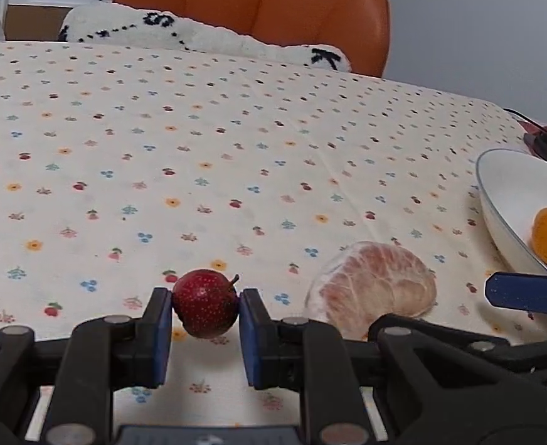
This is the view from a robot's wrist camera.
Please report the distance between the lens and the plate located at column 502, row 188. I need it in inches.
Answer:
It's roughly 13.4 in from the lens.
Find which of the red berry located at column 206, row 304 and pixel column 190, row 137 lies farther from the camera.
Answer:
Pixel column 190, row 137 lies farther out.
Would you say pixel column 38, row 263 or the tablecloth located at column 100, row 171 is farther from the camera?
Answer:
The farther one is the tablecloth located at column 100, row 171.
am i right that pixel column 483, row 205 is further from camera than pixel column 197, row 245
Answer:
Yes.
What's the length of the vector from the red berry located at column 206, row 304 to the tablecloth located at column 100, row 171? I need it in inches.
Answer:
That's roughly 5.6 in.
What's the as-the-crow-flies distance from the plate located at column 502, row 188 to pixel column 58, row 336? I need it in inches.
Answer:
approx 12.9 in
